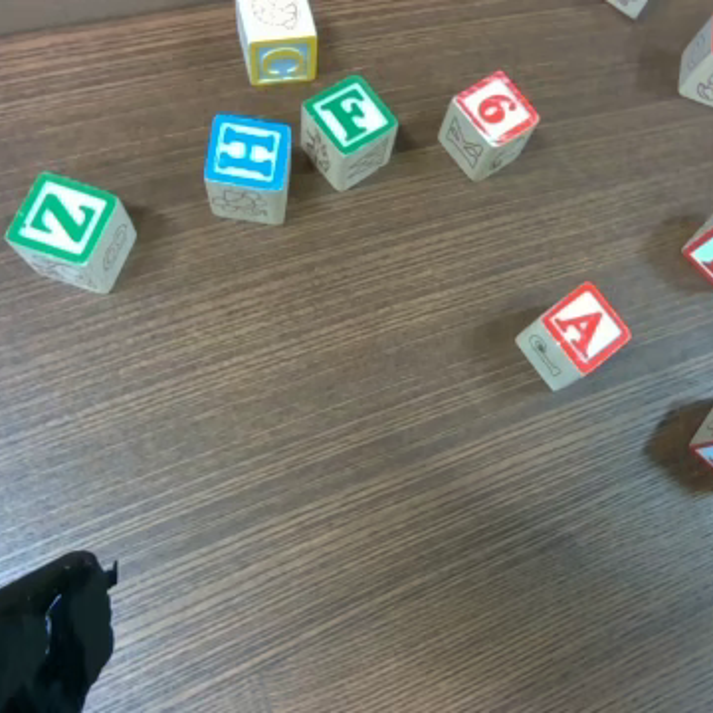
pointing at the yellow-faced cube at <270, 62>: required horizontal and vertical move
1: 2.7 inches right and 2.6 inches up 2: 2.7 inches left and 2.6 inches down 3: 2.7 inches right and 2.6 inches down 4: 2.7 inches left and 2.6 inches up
4
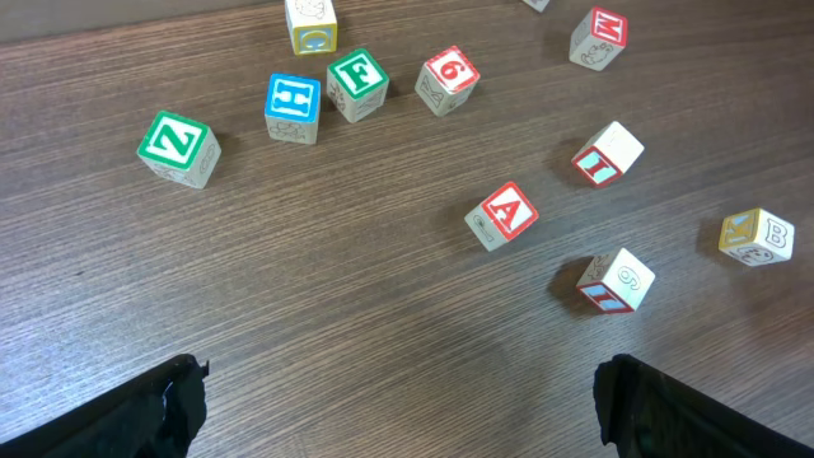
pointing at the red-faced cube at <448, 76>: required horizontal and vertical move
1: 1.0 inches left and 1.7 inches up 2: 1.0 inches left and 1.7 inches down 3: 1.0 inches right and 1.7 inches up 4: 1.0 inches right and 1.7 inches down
3
